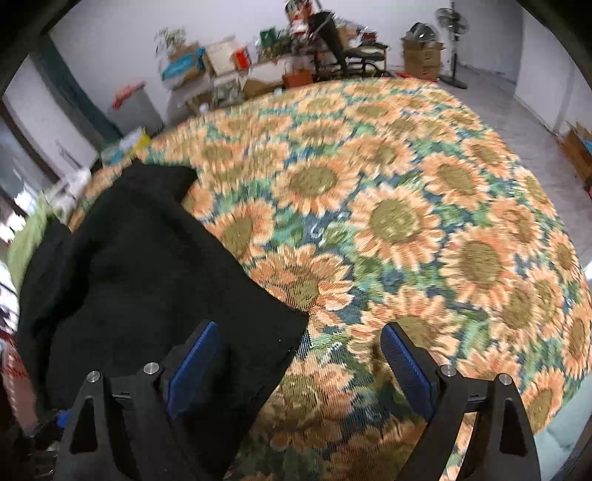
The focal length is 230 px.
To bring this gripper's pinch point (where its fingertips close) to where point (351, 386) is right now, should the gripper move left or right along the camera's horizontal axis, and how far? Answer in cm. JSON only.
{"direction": "right", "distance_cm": 3.2}

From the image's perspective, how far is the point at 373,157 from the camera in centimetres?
20.2

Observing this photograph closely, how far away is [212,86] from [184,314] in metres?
2.023

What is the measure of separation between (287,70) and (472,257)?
80.64 inches

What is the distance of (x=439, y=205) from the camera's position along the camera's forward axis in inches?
6.38

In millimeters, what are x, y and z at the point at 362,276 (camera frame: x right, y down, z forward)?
(44, 12, 150)

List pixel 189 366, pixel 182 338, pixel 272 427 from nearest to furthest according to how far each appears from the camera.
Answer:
1. pixel 189 366
2. pixel 272 427
3. pixel 182 338

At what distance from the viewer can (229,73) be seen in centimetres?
140.3

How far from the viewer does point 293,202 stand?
0.636ft

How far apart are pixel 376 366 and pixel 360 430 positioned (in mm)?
42

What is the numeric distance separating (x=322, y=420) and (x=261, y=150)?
0.268 metres

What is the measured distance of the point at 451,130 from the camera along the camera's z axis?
0.206 metres

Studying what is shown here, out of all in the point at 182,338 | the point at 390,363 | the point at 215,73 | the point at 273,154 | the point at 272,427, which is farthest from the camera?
the point at 215,73

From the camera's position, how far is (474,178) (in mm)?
167

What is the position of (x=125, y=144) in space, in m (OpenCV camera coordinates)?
(-1.550, -1.035, 1.438)

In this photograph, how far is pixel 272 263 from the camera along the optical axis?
0.171 metres

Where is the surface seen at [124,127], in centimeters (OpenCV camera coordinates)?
(-187.2, -141.7, 162.5)

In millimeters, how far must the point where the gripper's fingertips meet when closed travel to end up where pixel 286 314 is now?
14

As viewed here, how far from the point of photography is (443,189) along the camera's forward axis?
169 millimetres

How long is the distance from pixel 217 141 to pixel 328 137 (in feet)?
0.524

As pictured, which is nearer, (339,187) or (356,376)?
(356,376)

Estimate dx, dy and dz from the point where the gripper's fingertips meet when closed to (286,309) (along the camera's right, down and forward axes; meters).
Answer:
(-0.007, -0.004, 0.013)

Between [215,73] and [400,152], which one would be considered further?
[215,73]

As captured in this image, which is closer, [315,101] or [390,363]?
[390,363]

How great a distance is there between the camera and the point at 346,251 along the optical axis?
0.529 ft

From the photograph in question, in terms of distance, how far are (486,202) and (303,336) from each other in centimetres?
20.1

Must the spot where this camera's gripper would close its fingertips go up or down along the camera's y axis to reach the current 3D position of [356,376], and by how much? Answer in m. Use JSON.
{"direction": "down", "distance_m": 0.035}
